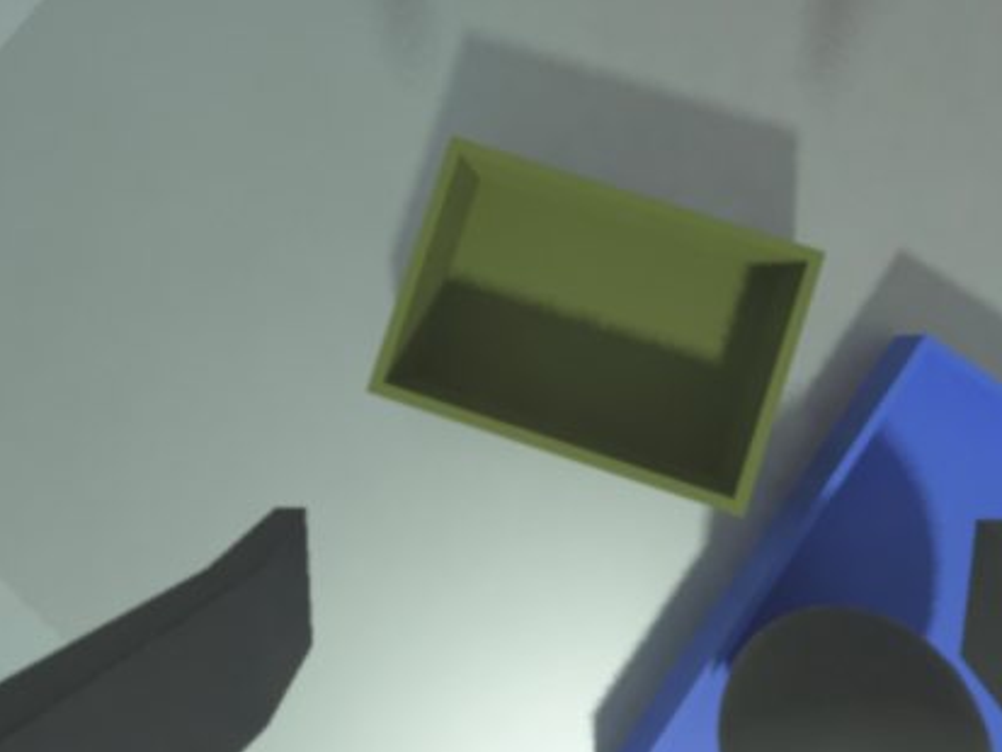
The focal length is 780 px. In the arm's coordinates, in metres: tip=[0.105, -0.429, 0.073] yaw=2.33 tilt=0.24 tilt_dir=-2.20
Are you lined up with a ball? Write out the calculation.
Ball: pixel (847, 699)
Where the gripper would land: (625, 471)
Gap right in the picture ≈ 0.046 m
Gap up in the picture ≈ -0.036 m
Picture right, in the arm's axes = (cos(yaw), sin(yaw)) = (cos(2.33), sin(2.33)) = (-0.688, 0.725)
Picture up, in the arm's axes = (-sin(yaw), cos(yaw)) = (-0.725, -0.688)
Move = gap right × picture right + gap up × picture up = 0.046 × (-0.688, 0.725) + (-0.036) × (-0.725, -0.688) = (-0.006, 0.058) m
Goal = tip + move = (0.105, -0.429) + (-0.006, 0.058) = (0.099, -0.371) m
Length of the move = √((-0.006)² + 0.058²) = 0.058 m
Lined up (within 0.02 m)? 0.058 ≥ 0.02, so no
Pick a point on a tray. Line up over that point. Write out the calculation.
Tray: pixel (598, 323)
Where the gripper would land: (625, 471)
Gap right in the picture ≈ -0.007 m
Gap up in the picture ≈ 0.042 m
Picture right, in the arm's axes = (cos(yaw), sin(yaw)) = (cos(2.33), sin(2.33)) = (-0.688, 0.725)
Picture up, in the arm's axes = (-sin(yaw), cos(yaw)) = (-0.725, -0.688)
Move = gap right × picture right + gap up × picture up = -0.007 × (-0.688, 0.725) + 0.042 × (-0.725, -0.688) = (-0.026, -0.034) m
Goal = tip + move = (0.105, -0.429) + (-0.026, -0.034) = (0.079, -0.463) m
Length of the move = √((-0.026)² + (-0.034)²) = 0.043 m
Lined up to begin with (within 0.02 m)? 0.043 ≥ 0.02, so no
